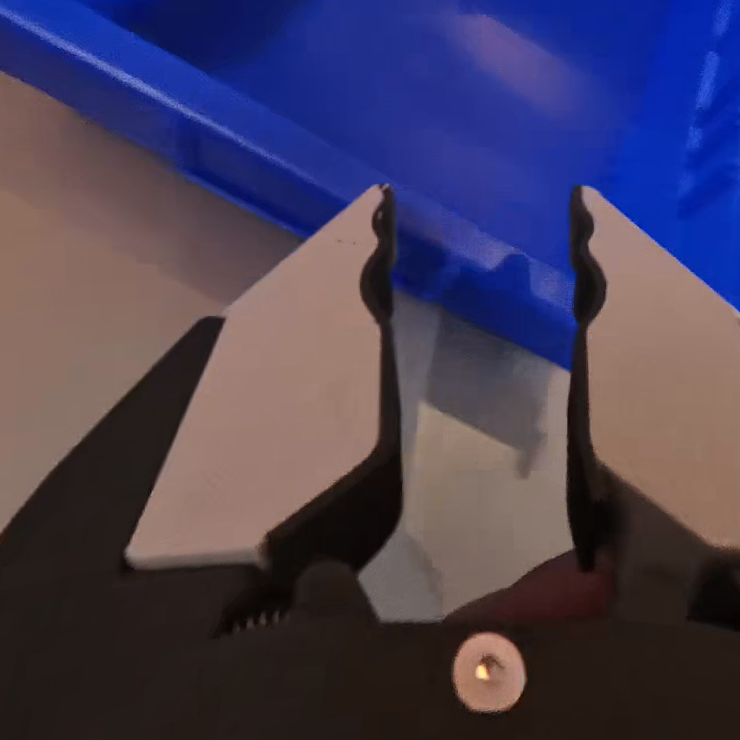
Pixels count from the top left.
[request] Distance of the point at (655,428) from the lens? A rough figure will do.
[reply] I'd estimate 7 centimetres.
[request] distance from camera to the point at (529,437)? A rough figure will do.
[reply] 20 centimetres.
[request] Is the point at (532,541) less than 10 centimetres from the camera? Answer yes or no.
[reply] no
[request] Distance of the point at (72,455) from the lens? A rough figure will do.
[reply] The camera is 8 centimetres from the point at (72,455).
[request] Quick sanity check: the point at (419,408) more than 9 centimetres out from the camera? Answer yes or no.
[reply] yes
